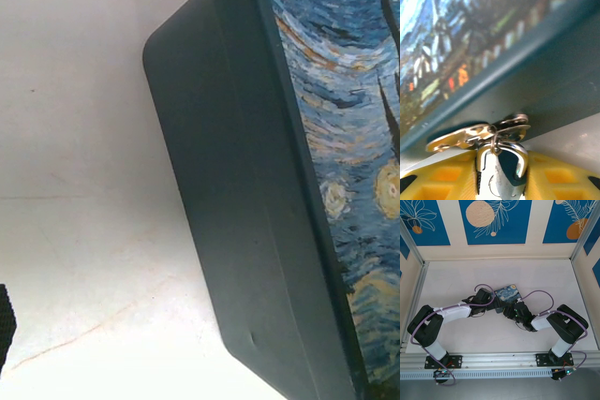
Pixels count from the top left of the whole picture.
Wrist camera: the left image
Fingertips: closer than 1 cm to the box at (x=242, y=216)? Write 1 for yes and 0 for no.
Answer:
0
